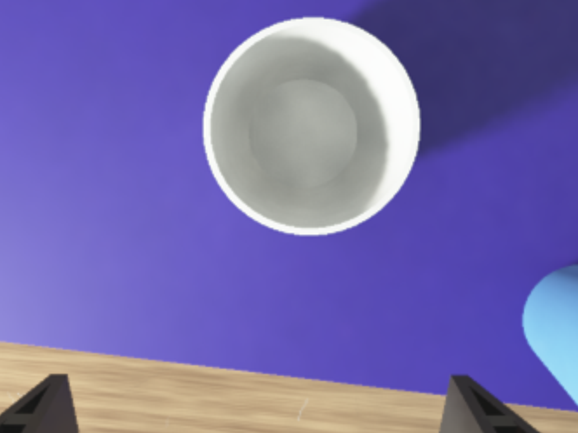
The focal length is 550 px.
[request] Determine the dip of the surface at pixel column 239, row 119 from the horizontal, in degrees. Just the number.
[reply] 73
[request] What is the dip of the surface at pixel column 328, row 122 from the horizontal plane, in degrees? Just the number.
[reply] 0
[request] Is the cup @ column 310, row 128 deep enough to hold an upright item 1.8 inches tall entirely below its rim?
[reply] yes
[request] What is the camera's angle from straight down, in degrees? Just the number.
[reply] 7
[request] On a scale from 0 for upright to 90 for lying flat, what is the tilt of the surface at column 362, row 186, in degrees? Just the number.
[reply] 9
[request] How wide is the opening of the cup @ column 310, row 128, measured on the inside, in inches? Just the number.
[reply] 3.1
